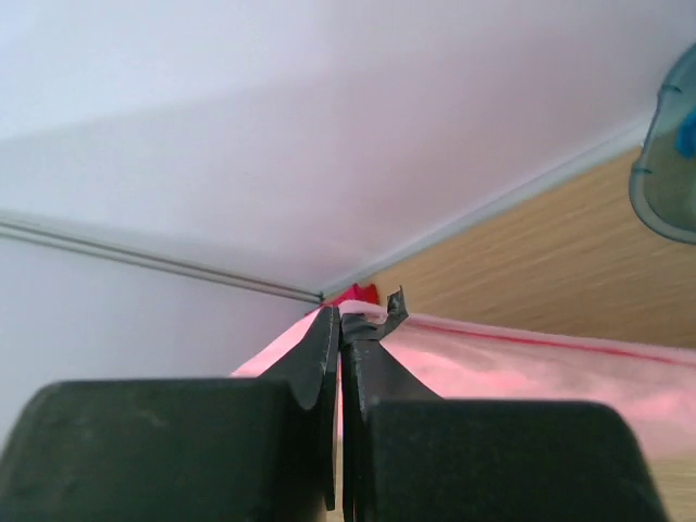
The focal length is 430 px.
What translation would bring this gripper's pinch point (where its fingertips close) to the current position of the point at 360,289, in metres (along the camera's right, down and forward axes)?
(0.026, 0.046, 0.785)

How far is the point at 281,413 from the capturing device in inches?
1.53

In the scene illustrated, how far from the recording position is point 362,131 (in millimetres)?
598

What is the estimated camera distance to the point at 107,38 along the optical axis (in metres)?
0.45

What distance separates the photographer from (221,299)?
100.8 cm

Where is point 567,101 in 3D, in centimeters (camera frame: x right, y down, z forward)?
(28.4, -20.8, 55.2)

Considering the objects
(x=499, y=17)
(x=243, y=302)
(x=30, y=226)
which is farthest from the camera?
(x=243, y=302)

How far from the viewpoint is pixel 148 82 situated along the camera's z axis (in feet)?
1.66

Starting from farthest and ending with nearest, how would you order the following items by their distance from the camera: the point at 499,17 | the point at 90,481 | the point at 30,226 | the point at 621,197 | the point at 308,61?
the point at 30,226
the point at 621,197
the point at 308,61
the point at 499,17
the point at 90,481

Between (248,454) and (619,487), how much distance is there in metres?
0.03

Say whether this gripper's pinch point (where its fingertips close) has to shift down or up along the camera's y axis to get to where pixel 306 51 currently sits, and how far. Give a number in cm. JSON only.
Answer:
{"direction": "up", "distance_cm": 25.3}

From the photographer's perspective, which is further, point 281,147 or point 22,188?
point 22,188

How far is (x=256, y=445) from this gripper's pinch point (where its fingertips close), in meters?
0.12

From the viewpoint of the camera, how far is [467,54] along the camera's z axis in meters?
0.48

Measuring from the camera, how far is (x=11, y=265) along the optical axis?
2.528ft

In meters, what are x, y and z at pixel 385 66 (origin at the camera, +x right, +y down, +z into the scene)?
(0.042, -0.228, 0.499)

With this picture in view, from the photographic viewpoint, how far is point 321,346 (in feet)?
0.33

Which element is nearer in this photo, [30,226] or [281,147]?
[281,147]

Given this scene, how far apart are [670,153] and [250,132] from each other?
1.720 feet

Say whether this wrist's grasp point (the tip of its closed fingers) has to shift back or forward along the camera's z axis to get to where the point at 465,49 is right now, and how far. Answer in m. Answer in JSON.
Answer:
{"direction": "forward", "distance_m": 0.330}

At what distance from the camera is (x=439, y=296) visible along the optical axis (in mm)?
798

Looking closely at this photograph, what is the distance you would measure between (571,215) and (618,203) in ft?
0.21

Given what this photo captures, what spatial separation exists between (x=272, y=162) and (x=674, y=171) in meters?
0.53

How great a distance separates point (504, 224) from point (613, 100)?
0.786 ft

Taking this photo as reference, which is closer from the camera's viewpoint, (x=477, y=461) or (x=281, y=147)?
(x=477, y=461)

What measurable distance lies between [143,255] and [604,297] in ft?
2.83

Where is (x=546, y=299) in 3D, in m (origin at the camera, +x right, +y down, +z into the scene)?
(0.291, 0.058, 0.627)
